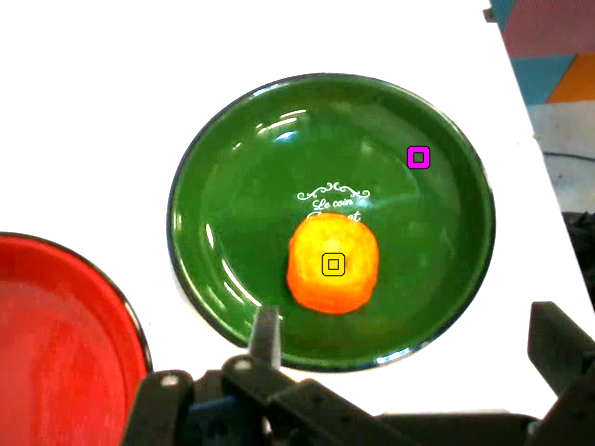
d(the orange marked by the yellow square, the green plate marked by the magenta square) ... 12.8 cm
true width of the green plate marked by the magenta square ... 22.4 cm
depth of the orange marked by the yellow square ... 35.4 cm
